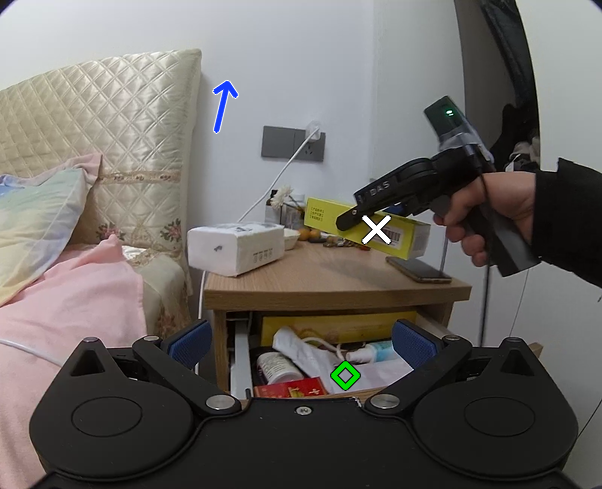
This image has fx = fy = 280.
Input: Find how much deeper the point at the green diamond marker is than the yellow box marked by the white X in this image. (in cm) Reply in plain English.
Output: Estimated 4.8 cm.
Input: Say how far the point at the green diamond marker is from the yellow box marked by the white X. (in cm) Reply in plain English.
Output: My estimate is 20.7 cm.
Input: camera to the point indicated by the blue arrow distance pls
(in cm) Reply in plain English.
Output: The camera is 64.5 cm from the point indicated by the blue arrow.
